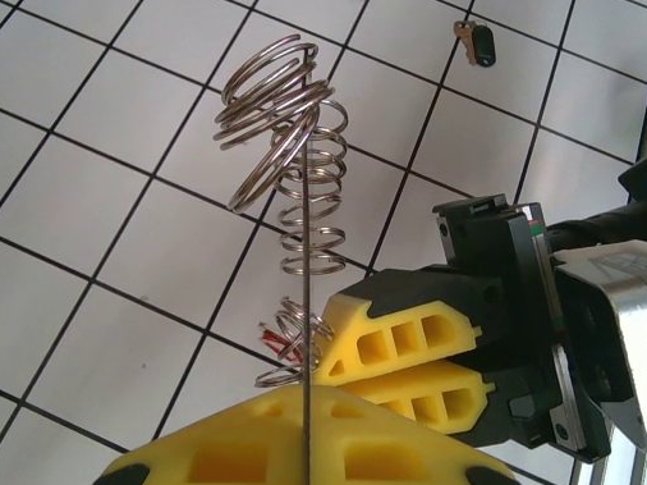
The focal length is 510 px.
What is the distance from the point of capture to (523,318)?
0.597 ft

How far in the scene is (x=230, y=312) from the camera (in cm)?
40.1

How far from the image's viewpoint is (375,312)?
180 mm

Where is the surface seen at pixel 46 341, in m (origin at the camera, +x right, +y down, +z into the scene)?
(-0.211, 0.075, 0.376)

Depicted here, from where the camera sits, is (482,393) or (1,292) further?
(1,292)

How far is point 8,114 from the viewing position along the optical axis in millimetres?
425

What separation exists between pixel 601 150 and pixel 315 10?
1.016 feet

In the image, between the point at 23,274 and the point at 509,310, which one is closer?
the point at 509,310

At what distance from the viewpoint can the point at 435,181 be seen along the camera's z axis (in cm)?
45.7

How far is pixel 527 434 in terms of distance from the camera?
20.6cm

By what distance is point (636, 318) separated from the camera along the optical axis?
122mm

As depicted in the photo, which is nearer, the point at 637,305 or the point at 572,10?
the point at 637,305

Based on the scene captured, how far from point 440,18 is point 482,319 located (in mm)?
424

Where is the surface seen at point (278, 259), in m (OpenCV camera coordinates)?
(-0.038, 0.014, 0.418)

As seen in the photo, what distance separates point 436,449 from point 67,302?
0.383 m

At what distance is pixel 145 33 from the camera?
18.32 inches

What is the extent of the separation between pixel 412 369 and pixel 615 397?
70 millimetres
